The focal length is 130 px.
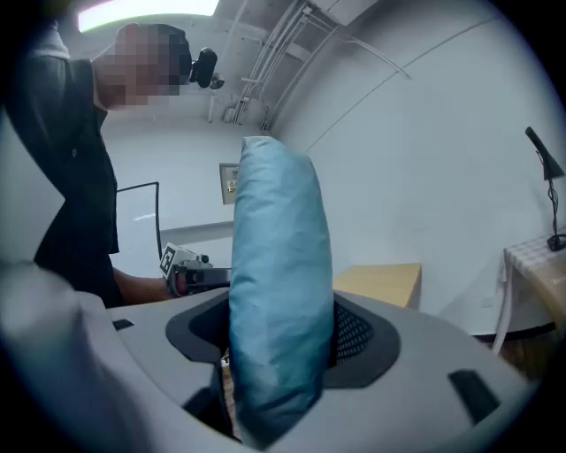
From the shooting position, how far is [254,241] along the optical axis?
2.70 inches

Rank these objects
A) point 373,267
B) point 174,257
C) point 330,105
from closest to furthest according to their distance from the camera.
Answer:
1. point 174,257
2. point 373,267
3. point 330,105

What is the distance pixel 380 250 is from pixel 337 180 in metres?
0.799

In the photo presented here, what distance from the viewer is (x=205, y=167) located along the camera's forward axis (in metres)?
1.420

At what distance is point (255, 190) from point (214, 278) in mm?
208

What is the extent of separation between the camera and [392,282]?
2.018 ft

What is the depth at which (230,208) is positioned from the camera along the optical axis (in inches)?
57.60

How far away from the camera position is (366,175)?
1.012 metres

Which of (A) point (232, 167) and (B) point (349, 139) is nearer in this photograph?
(B) point (349, 139)

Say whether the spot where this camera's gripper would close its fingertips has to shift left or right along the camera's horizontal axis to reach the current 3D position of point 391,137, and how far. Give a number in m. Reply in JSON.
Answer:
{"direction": "right", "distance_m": 0.825}

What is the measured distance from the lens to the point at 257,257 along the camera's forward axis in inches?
2.57

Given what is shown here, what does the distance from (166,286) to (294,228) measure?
0.312 meters

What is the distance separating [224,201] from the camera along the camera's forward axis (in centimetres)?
146.2

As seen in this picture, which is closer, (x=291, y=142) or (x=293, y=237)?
(x=293, y=237)

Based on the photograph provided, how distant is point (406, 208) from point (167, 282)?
1.299 m

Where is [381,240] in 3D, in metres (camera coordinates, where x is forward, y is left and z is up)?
(0.991, -0.837, -0.135)

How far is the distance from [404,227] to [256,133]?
2255 millimetres

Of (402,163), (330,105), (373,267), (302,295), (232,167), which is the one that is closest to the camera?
(302,295)

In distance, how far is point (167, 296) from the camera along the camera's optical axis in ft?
0.682

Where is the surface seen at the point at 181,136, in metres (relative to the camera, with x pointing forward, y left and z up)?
(1.324, 1.358, 1.169)

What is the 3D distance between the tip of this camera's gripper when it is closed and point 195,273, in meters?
0.198

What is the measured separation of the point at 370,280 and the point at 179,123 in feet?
9.130

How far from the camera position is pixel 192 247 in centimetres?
128.4

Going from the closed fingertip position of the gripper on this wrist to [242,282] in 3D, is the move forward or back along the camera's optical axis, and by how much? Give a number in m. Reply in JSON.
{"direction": "back", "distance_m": 0.043}

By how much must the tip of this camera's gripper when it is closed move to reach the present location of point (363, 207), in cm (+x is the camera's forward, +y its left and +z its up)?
(98.9, -73.0, 20.7)

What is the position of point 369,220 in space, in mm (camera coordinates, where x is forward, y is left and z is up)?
(1071, -760, 34)

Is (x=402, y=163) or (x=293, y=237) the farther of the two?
(x=402, y=163)
